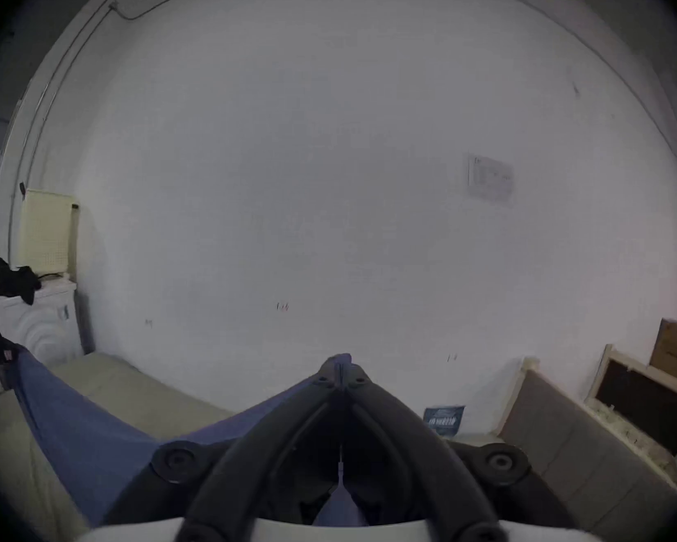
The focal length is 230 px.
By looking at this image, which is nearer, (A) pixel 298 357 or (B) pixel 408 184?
(B) pixel 408 184

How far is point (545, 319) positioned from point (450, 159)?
0.750 meters

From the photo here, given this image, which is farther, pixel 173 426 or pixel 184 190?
pixel 184 190

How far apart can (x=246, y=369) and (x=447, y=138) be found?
1094 millimetres

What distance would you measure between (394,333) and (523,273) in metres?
0.543

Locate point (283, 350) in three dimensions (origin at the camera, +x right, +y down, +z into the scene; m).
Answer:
(-0.188, 0.273, 0.757)

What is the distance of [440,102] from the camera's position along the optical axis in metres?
0.652

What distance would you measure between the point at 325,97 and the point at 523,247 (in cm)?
91.0

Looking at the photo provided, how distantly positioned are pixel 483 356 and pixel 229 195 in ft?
3.562

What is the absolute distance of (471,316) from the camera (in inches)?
28.13

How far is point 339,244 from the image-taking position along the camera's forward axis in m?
0.721

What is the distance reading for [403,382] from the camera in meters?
0.745

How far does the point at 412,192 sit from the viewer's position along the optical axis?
2.274 feet

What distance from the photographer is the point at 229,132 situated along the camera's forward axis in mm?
705

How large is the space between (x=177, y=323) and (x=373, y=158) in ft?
3.141

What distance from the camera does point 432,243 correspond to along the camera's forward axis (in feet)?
2.309

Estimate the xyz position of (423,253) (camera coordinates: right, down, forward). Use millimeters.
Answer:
(272, -54, 708)

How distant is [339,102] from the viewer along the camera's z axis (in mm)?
675

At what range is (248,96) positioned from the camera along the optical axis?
687mm

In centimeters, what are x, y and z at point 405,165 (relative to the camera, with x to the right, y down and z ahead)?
(21.6, -34.1, 68.6)
